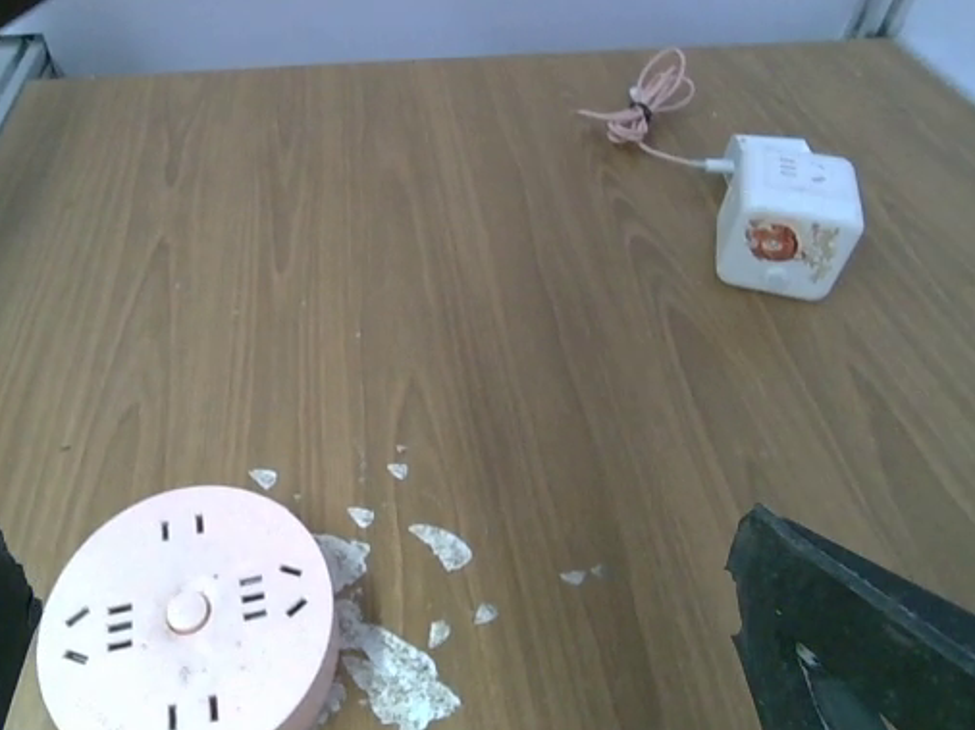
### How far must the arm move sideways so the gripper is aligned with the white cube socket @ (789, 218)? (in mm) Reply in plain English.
The lateral shift required before the jaws line up with the white cube socket @ (789, 218) is 203 mm to the right.

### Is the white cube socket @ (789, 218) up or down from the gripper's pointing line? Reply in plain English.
In the tool frame, the vertical direction toward the white cube socket @ (789, 218) is down.

